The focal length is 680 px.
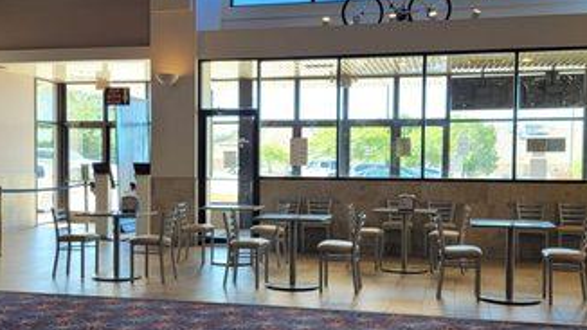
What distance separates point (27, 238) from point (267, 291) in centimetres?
551

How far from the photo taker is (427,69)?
978cm

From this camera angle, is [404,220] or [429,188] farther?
[429,188]

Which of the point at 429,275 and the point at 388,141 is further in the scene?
the point at 388,141

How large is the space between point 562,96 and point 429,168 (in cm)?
202

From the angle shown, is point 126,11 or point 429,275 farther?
point 126,11

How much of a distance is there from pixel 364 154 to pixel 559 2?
373cm

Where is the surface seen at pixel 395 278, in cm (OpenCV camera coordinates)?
(112, 126, 760)

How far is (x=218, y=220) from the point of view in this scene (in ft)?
34.6

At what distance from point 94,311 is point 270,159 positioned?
4.94m

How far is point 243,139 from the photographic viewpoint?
10.3 meters

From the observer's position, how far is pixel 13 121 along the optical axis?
483 inches

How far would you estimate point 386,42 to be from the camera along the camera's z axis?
9.61 meters

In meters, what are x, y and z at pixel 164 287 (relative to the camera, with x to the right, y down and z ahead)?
(-1.32, 1.25, 6.80)

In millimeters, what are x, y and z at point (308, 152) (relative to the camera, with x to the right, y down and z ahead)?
(219, -187, 10191)

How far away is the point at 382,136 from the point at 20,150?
693 centimetres

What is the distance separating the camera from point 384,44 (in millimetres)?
9620

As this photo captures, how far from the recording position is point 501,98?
382 inches

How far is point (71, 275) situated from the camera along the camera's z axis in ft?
24.1

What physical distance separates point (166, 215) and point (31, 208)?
626 cm

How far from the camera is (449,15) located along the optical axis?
34.5 ft
